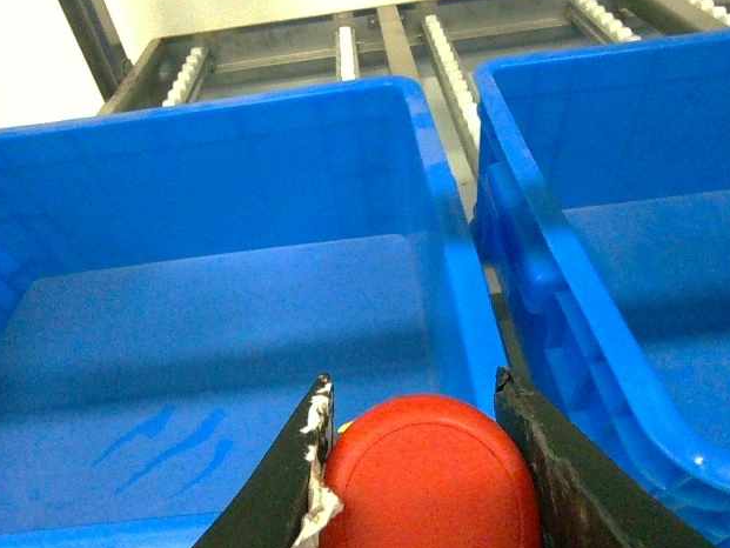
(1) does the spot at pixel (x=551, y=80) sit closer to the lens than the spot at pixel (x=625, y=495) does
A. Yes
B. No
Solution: B
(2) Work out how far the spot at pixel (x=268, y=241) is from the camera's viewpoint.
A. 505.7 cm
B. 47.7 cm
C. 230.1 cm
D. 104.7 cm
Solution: B
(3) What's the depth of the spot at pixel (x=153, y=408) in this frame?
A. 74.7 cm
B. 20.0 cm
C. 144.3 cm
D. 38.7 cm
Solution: D
